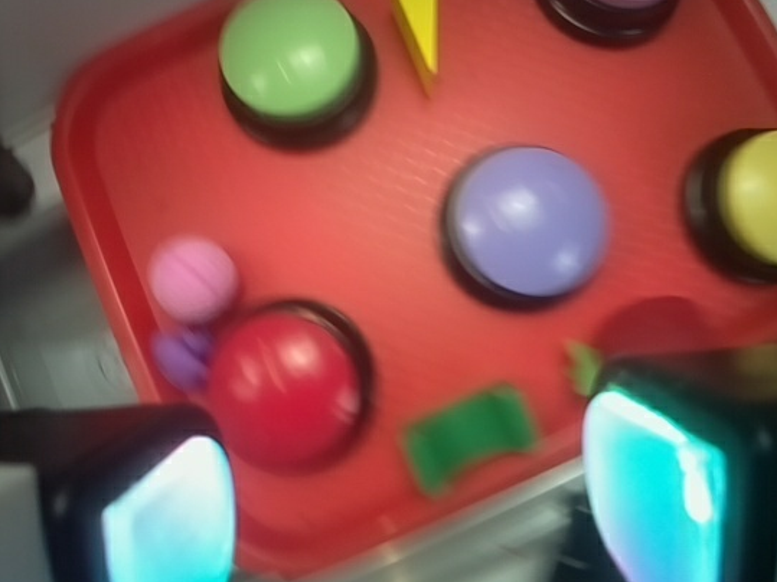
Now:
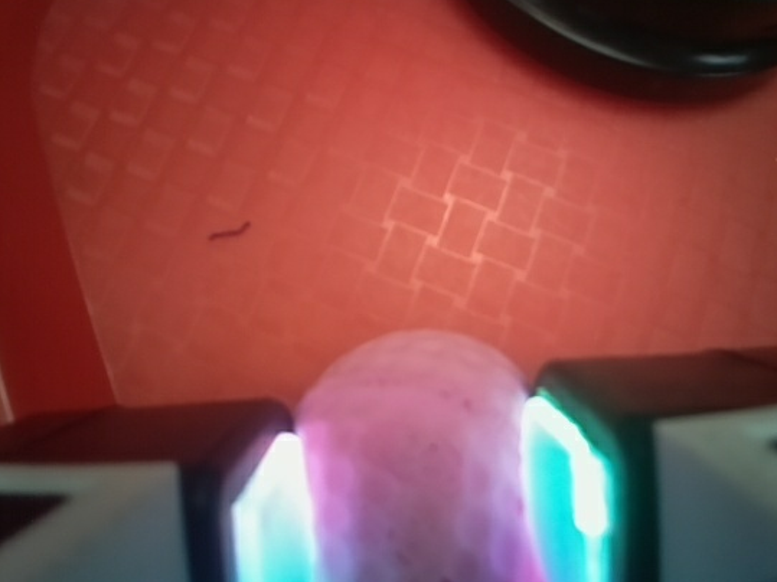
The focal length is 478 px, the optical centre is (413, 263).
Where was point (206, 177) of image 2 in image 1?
[162, 168]
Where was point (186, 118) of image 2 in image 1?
[155, 148]
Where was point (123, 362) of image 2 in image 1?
[137, 226]
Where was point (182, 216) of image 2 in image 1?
[154, 181]
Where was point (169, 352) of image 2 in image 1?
[151, 223]
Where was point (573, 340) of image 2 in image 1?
[274, 220]
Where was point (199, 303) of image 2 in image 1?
[160, 208]
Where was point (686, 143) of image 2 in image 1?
[324, 153]
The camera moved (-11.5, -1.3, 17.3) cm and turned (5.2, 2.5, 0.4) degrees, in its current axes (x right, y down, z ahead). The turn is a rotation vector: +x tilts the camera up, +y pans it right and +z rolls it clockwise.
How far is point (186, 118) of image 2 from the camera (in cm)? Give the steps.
Match in image 1: (155, 148)
Lens distortion: small
Corrected for the turn = (155, 148) rotated by (-5.2, -2.5, -0.4) degrees = (132, 193)
Parallax in y = 193 − 118 = 75 px
Pixels from centre = 193 − 263 = -70 px
Depth = (focal length × move down − pixels from centre × move ahead) ÷ parallax = (478 × (-1.3) − (-70) × 17.3) ÷ 75 = (-621.4 − (-1211)) ÷ 75 = 589.6 ÷ 75 = 7.9 cm
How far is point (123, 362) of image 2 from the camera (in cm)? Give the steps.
Match in image 1: (137, 226)
Lens distortion: too large to triangulate
Estimated depth ≈ 7.8 cm
